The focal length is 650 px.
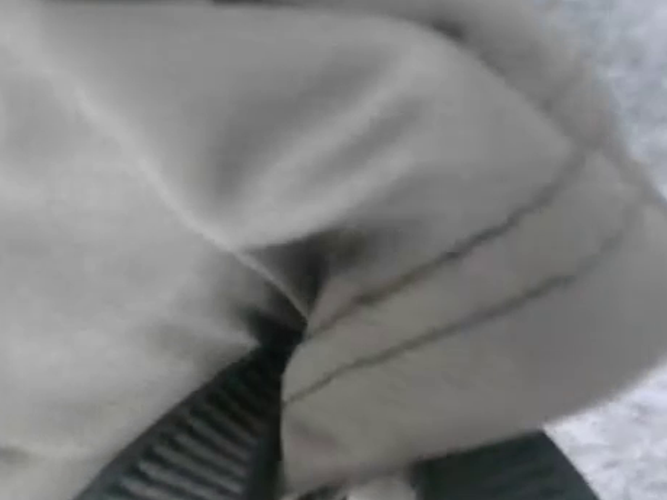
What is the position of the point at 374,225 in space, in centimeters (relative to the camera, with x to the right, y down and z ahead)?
(0.6, -0.4, 9.4)

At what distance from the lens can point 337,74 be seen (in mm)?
84

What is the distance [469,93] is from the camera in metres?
0.08

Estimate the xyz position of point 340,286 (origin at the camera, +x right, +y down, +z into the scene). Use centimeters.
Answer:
(0.1, 0.5, 9.9)

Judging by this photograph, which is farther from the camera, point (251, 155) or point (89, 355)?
point (89, 355)

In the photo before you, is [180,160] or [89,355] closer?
[180,160]

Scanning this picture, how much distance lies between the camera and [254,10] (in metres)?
0.08

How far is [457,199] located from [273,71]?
0.03 metres

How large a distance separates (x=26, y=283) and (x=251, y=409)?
4.5cm

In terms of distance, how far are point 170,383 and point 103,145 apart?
0.05 m

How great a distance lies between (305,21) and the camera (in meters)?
0.08

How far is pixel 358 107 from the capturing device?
85 millimetres

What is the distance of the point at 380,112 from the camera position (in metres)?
0.09

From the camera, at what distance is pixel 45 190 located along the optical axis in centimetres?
10.4

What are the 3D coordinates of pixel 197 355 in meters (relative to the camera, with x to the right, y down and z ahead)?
(-0.025, 0.019, 0.123)

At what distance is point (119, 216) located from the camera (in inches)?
4.19

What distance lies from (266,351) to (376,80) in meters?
0.06

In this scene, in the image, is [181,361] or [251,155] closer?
[251,155]

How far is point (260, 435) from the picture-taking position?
0.10m

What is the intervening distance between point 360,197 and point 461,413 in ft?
0.12
